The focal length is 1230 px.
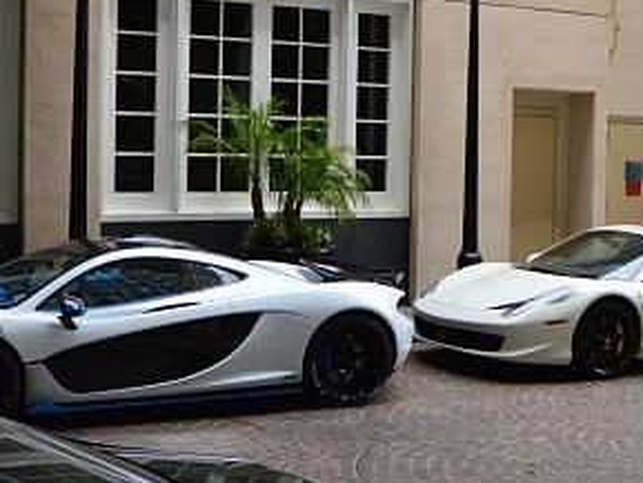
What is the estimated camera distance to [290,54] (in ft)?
47.1

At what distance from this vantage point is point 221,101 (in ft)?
45.2

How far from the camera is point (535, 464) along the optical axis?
25.7 ft

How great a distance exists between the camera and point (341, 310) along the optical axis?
940 cm

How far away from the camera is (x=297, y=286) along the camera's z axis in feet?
30.6

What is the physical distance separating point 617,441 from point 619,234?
143 inches

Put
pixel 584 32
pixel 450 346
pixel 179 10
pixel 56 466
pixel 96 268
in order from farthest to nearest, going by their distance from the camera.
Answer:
pixel 584 32, pixel 179 10, pixel 450 346, pixel 96 268, pixel 56 466

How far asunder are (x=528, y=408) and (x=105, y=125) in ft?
19.5

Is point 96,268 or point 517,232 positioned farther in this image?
point 517,232

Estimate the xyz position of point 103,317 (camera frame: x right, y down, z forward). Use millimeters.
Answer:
(-1484, 513, 8654)

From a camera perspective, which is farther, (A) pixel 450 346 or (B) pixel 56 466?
(A) pixel 450 346

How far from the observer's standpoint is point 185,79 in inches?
536

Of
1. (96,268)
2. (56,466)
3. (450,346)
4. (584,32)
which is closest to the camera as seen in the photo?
(56,466)

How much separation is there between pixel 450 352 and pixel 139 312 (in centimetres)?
402

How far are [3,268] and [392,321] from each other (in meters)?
2.92

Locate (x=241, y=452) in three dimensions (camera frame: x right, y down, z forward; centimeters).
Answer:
(-51, 136, 808)

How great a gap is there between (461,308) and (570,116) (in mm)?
6566

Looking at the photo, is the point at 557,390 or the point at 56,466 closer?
the point at 56,466

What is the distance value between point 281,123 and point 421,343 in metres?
3.66

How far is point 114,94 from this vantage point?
13383mm

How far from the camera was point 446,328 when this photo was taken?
1092 centimetres

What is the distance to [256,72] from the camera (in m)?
14.1

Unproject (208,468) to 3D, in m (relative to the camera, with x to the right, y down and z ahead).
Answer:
(-0.32, 0.65, 3.62)
